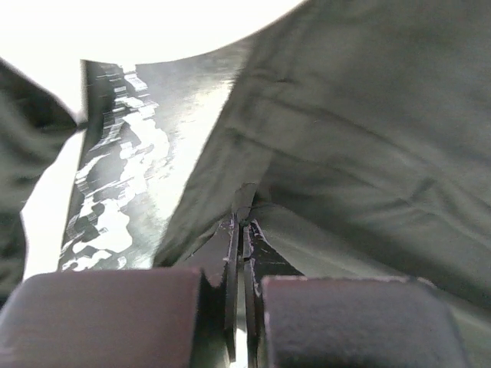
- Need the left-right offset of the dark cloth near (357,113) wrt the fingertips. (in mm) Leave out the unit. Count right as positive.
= 56
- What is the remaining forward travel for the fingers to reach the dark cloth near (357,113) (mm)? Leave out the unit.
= 42
